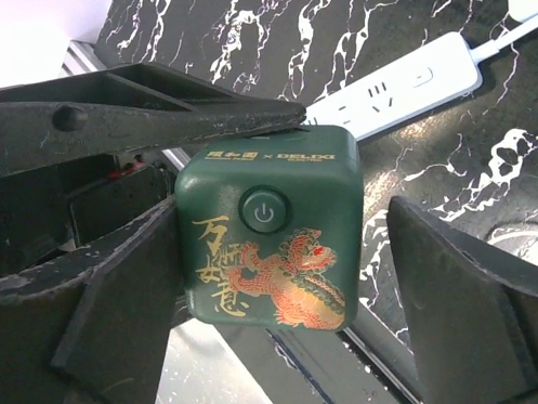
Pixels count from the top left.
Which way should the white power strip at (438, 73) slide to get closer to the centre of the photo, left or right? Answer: Left
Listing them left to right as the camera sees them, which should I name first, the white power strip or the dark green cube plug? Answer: The dark green cube plug
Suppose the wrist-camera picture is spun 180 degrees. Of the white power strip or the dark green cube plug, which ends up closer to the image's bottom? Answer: The white power strip
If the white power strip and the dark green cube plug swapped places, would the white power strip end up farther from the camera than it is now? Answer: No
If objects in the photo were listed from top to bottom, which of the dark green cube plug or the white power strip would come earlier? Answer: The white power strip
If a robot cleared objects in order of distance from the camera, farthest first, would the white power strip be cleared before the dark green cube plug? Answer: Yes
